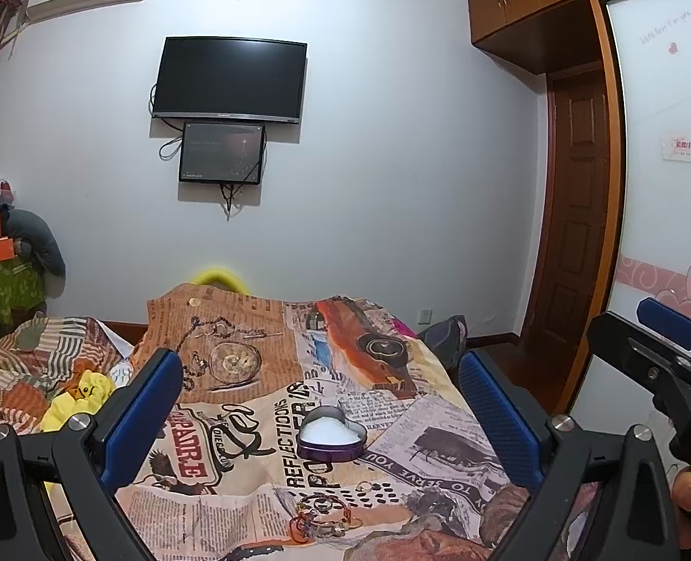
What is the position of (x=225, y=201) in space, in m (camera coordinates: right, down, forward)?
(-0.567, -0.374, 1.474)

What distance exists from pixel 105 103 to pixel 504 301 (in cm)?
272.7

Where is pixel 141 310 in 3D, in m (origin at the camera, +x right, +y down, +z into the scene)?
(-1.045, 0.170, 1.480)

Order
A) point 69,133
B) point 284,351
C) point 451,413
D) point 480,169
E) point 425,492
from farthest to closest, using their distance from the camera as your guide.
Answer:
1. point 480,169
2. point 69,133
3. point 284,351
4. point 451,413
5. point 425,492

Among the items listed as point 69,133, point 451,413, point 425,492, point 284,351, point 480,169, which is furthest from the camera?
point 480,169

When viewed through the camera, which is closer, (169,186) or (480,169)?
(169,186)

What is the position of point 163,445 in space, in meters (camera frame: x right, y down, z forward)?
(-0.248, 0.238, 0.375)

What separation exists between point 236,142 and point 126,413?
1.50m

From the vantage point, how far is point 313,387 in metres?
0.65

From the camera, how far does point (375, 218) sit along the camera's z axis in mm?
1717

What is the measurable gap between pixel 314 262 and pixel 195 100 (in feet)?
3.25

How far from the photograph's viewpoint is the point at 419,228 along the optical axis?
1.81 metres

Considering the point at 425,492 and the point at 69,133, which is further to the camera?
the point at 69,133

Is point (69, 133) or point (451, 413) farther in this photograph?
point (69, 133)

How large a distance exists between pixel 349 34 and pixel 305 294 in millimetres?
1423

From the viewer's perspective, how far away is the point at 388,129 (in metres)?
1.61

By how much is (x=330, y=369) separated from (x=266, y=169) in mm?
1104

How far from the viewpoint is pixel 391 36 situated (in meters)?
1.47

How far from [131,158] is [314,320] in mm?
1189

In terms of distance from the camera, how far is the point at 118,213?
1.32 m

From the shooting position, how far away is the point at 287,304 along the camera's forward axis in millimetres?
1082

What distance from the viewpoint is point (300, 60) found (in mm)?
1324

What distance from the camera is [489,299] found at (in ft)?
6.95
